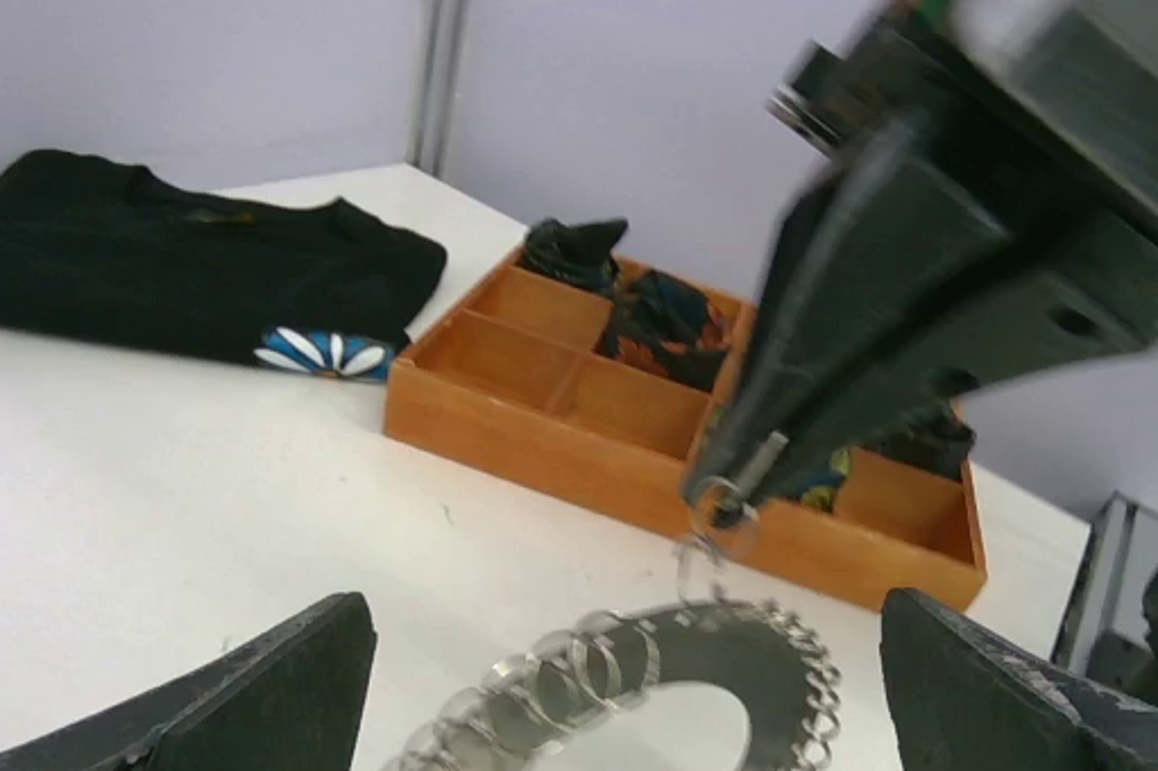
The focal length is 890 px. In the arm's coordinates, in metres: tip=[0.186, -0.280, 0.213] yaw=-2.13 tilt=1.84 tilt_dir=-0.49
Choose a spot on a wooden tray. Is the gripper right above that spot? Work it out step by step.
Wooden tray: at (490, 350)
Where the gripper would land: below the image
Gap right in the image ≈ -0.048 m
Gap up in the image ≈ 0.399 m
Image right, in the arm's axes = (cos(yaw), sin(yaw)) = (cos(-2.13), sin(-2.13)) = (-0.531, -0.848)
Image up, in the arm's axes = (-sin(yaw), cos(yaw)) = (0.848, -0.531)
Move = gap right × image right + gap up × image up = -0.048 × (-0.531, -0.848) + 0.399 × (0.848, -0.531) = (0.364, -0.171) m
Target = tip + move = (0.186, -0.280) + (0.364, -0.171) = (0.550, -0.451) m
Length of the move = √(0.364² + (-0.171)²) = 0.402 m
Lined up (within 0.02 m)? 0.402 ≥ 0.02, so no
